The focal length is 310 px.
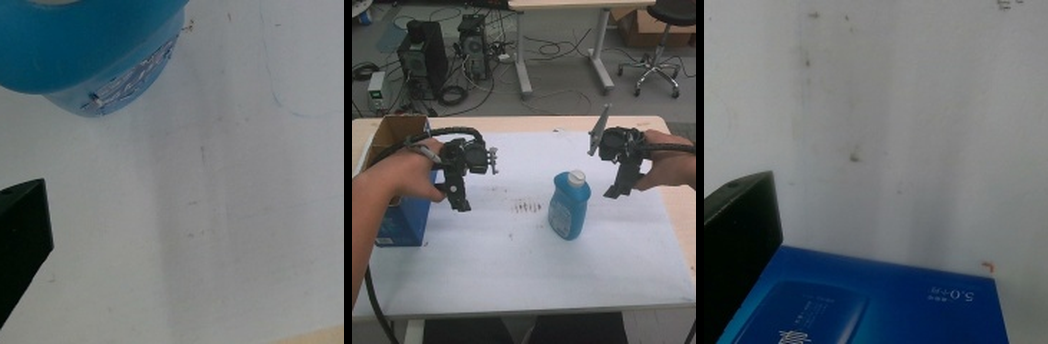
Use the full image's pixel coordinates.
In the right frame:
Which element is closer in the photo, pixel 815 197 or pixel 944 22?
pixel 944 22

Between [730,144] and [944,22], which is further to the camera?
[730,144]

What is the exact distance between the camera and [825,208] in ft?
0.84

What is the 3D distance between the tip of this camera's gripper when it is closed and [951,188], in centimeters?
12.6

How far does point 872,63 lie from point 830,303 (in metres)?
0.16

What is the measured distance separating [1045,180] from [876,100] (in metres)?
0.13

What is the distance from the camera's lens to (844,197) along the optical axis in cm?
25.0

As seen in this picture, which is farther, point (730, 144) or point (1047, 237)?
point (730, 144)

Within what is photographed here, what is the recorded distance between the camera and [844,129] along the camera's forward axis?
0.771ft

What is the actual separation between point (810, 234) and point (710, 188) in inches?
3.73

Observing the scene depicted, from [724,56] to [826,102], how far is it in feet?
0.28

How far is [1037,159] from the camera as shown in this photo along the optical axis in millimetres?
211

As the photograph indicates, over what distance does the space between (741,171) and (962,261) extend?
0.19m

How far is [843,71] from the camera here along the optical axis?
8.81 inches

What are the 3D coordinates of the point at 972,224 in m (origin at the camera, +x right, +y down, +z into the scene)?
(0.075, 0.040, 0.234)

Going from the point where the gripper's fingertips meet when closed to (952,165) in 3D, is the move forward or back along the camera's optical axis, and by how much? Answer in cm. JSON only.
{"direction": "forward", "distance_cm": 11.4}

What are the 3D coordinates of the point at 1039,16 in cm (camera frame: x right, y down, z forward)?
(10.3, -9.8, 18.7)

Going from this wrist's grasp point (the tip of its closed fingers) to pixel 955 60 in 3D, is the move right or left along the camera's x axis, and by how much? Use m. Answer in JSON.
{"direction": "right", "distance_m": 0.035}

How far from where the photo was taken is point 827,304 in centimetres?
20.6

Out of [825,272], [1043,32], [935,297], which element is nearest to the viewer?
[1043,32]

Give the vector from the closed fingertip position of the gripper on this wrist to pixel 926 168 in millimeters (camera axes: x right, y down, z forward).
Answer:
(19, -5, 119)

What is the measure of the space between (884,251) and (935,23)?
0.17m

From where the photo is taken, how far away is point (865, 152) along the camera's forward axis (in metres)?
0.24

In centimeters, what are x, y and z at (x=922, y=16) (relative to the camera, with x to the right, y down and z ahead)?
(3.1, -10.2, 20.2)

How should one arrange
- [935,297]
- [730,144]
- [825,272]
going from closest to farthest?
[935,297]
[825,272]
[730,144]

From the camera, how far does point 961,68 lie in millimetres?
206

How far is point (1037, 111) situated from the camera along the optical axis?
0.664 ft
